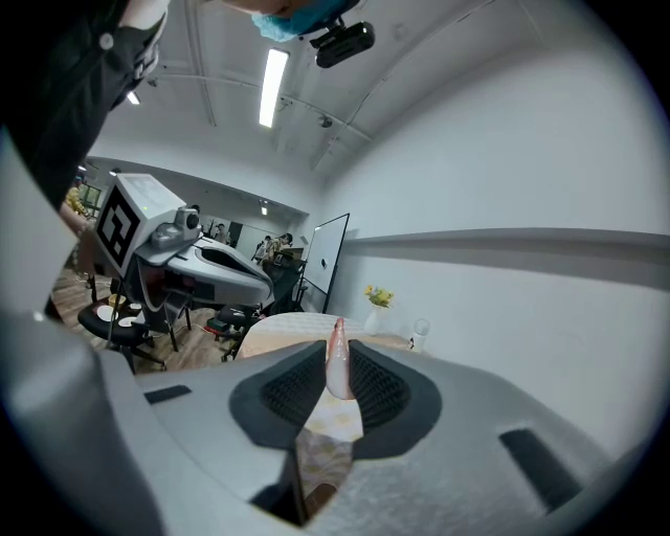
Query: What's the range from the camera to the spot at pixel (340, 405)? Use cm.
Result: Roughly 38.1cm
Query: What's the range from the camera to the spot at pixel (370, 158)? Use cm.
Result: Roughly 181.7cm
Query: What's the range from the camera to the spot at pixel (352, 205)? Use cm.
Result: Roughly 195.5cm
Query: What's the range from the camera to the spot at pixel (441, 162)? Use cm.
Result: Roughly 87.5cm
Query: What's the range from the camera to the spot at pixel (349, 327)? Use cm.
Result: Roughly 105.8cm
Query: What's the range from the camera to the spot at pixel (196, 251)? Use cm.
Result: Roughly 14.2cm
